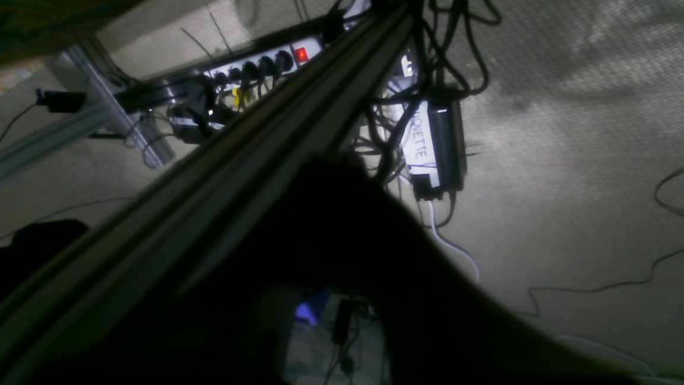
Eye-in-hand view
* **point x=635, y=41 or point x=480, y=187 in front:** point x=635, y=41
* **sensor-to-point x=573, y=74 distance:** 52.6 cm
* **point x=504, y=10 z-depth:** 50.7 cm
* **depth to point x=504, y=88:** 56.8 cm
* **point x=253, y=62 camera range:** 66.5 cm
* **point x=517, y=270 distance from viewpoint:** 77.8 cm
